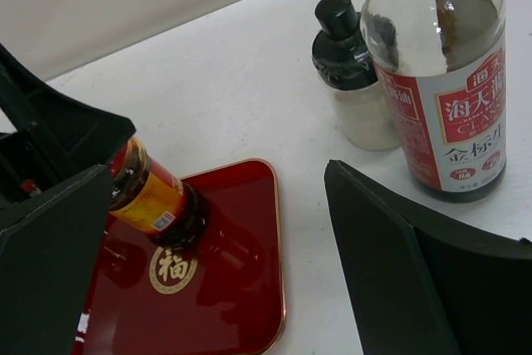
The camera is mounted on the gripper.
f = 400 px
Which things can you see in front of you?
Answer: A jar, a red tray, two bottles and black gripper fingers
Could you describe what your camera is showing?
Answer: My black gripper fingers are over a white surface, with a jar with an orange-yellow label at a red tray on the left and two bottles at the upper right.
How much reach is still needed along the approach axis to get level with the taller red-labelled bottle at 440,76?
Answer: Looks like 5.5 cm.
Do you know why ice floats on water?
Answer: Ice floats because water expands as it freezes, making ice less dense than liquid water.
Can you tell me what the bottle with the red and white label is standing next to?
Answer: A smaller bottle with a black cap
